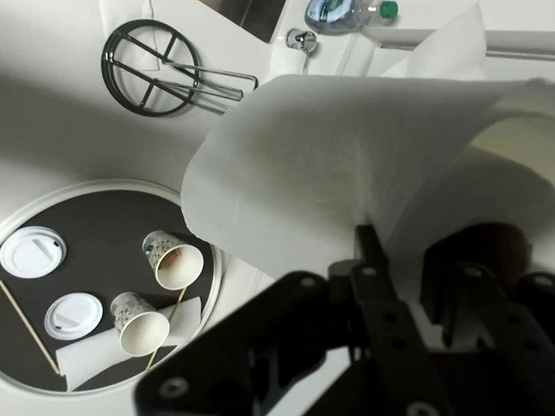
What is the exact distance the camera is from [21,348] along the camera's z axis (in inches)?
31.24

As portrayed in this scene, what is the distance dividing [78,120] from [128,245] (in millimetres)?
245

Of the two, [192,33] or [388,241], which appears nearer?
[388,241]

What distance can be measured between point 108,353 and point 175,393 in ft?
2.964

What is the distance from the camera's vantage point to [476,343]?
0.095 meters

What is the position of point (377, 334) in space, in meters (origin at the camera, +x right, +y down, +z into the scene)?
(0.022, 0.027, 0.090)

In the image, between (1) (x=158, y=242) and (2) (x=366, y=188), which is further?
(1) (x=158, y=242)

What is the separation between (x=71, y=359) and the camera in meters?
0.847

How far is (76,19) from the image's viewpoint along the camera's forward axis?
0.692 m

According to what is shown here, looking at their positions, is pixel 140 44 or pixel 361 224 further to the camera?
pixel 140 44

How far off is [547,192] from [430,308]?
0.194ft

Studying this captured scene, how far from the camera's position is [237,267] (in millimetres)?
1015

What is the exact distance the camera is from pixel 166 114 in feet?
2.678

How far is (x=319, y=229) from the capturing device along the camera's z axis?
0.183 meters

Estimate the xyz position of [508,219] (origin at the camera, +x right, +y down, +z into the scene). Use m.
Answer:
(0.081, 0.004, 0.143)

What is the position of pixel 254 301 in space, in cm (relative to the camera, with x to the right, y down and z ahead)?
(-0.6, 2.4, 11.2)

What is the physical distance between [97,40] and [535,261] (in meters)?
0.745

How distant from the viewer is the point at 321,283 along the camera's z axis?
4.67 inches

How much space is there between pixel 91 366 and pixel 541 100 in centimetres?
94.1

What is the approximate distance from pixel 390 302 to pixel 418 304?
4.8cm

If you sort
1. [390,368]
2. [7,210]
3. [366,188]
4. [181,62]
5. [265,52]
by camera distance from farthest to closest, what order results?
[265,52], [181,62], [7,210], [366,188], [390,368]

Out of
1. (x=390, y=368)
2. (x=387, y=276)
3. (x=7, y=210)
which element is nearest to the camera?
(x=390, y=368)

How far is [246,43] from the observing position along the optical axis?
86.1 centimetres
